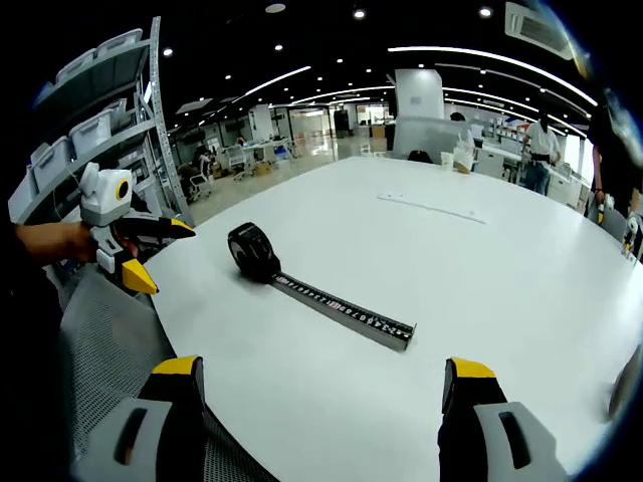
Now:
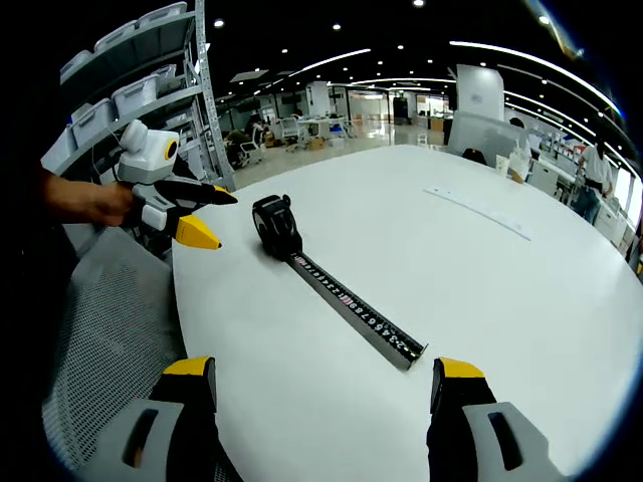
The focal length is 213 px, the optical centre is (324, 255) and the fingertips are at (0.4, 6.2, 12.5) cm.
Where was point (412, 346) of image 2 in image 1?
[403, 329]
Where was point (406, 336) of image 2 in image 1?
[395, 323]
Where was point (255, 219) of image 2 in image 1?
[232, 248]
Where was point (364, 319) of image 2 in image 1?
[355, 318]
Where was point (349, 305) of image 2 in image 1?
[338, 309]
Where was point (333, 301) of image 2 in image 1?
[322, 309]
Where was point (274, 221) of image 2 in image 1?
[253, 246]
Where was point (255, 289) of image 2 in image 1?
[241, 314]
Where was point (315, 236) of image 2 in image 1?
[289, 256]
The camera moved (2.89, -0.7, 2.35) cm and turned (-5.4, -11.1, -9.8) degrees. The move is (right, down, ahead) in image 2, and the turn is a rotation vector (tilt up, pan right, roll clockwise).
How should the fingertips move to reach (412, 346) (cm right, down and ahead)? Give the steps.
In image 1: (403, 329)
Lens distortion: too large to triangulate
Estimated depth ~ 17.6 cm
Right of the camera ~ 8.3 cm
Down from the camera ~ 8.7 cm
From the fingertips = (right, down, depth) - fingertips = (8.3, 8.7, 17.6) - (0.4, 6.2, 12.5) = (7.9, 2.5, 5.1) cm
If I closed now, would that point be between the fingertips? no
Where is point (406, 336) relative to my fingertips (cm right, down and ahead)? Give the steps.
In image 1: (395, 323)
Lens distortion: too large to triangulate
Estimated depth ~ 18.7 cm
Right of the camera ~ 8.0 cm
Down from the camera ~ 8.0 cm
From the fingertips = (right, down, depth) - fingertips = (8.0, 8.0, 18.7) - (0.4, 6.2, 12.5) = (7.6, 1.8, 6.2) cm
If I closed now, would that point be between the fingertips? no
